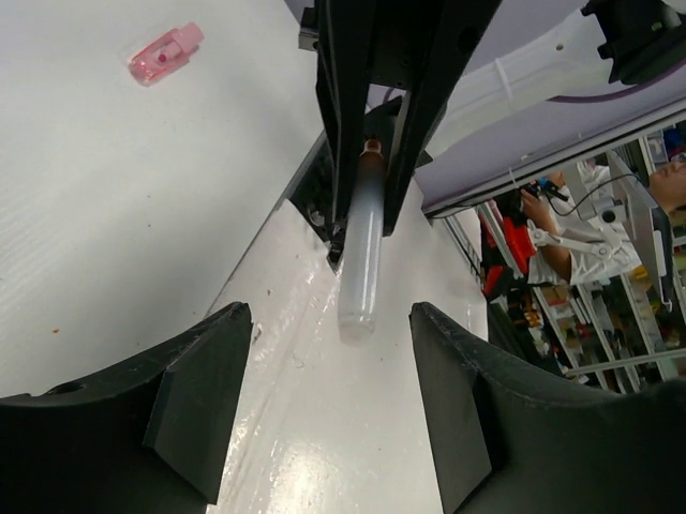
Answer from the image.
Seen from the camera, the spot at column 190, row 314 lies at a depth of 32.3 cm.
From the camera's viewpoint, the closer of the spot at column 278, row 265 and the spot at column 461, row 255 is the spot at column 278, row 265.
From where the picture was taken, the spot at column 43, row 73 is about 28.4 cm away.
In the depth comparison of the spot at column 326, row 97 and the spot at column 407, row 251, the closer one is the spot at column 326, row 97.
